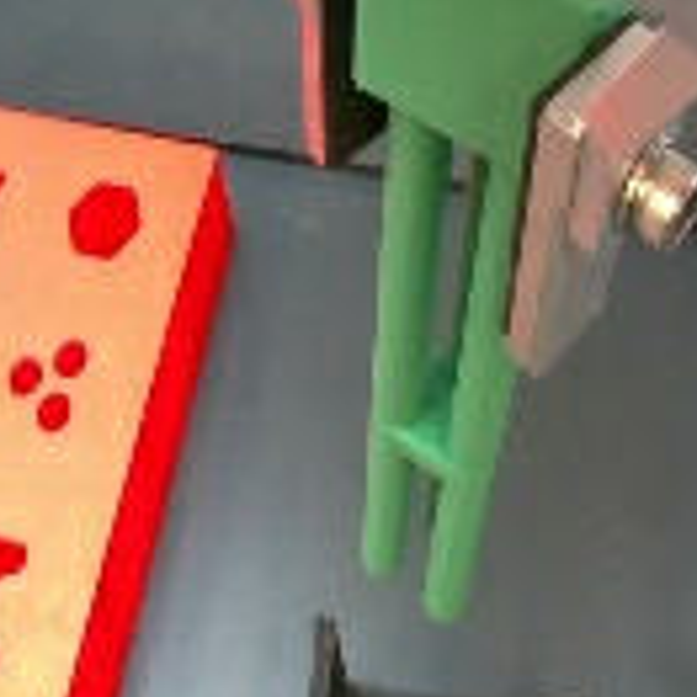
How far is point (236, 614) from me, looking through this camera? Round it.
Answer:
approx. 37 cm
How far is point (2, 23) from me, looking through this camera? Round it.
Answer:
approx. 48 cm
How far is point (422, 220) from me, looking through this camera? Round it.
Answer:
approx. 16 cm
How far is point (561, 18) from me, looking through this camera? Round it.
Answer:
approx. 12 cm
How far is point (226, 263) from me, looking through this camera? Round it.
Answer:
approx. 44 cm
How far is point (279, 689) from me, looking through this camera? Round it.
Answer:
approx. 36 cm
